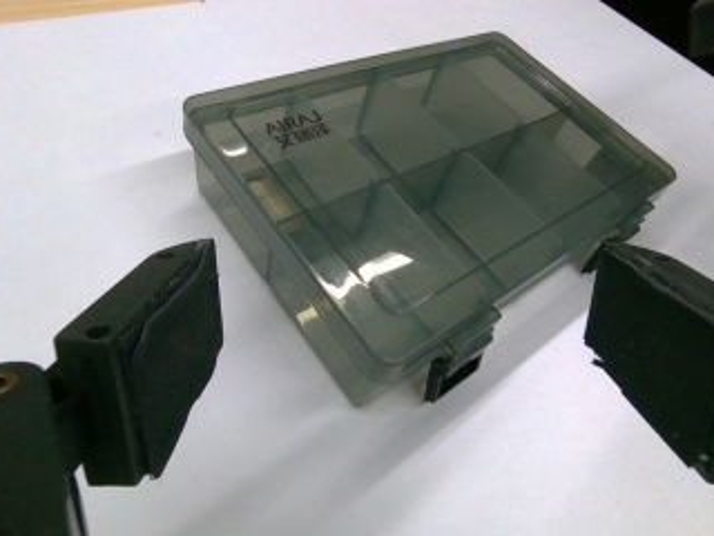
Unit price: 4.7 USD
Operator: what is distance of the box at pixel column 427, row 202 to the camera
[meters]
Robot: 0.231
Operator: Find the distance between point column 503, row 59 and the camera. [meters]
Robot: 0.280
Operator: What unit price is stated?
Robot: The stated unit price is 4.7 USD.
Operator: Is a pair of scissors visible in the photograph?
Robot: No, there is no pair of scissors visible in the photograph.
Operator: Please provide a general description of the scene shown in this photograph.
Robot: A translucent grey-green plastic organizer box with internal dividers and black latches rests closed on a white surface. Two black gripper fingers are visible, one on each side of the image.
Operator: whether point column 52, row 85 is farther from the viewer than the latch at pixel column 458, row 365
Robot: yep
Operator: The latch at pixel column 458, row 365 to the box at pixel column 427, row 202, how far? [meters]
Robot: 0.089
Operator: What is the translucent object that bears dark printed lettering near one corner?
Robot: It is a plastic storage box with divided compartments.
